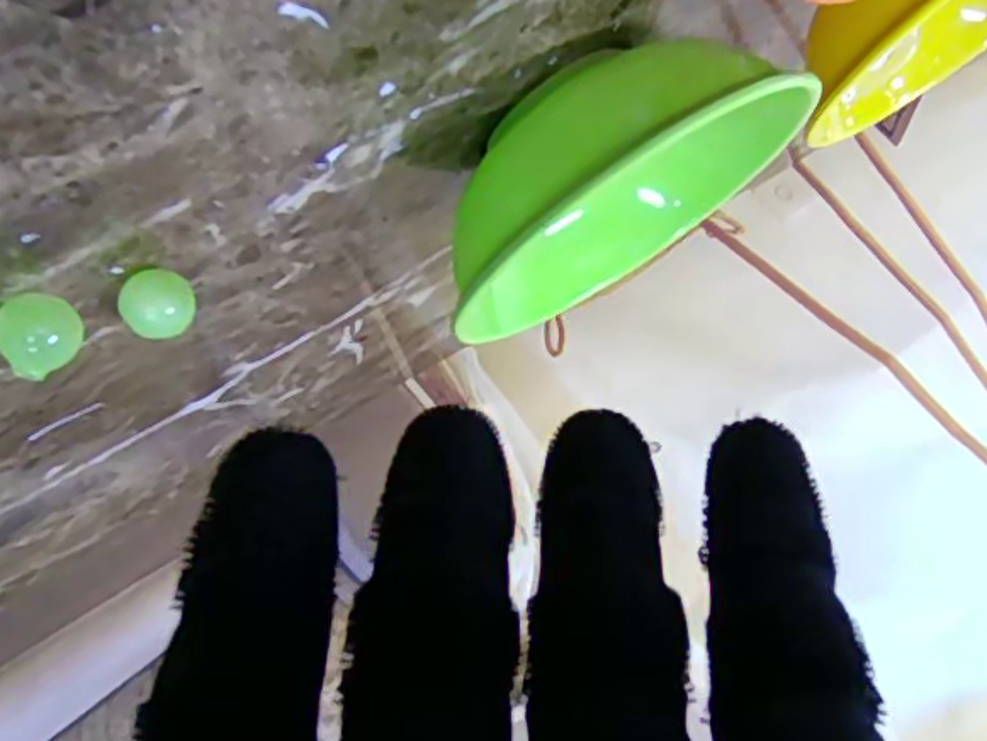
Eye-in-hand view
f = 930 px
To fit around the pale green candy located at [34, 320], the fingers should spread 2.0 centimeters.
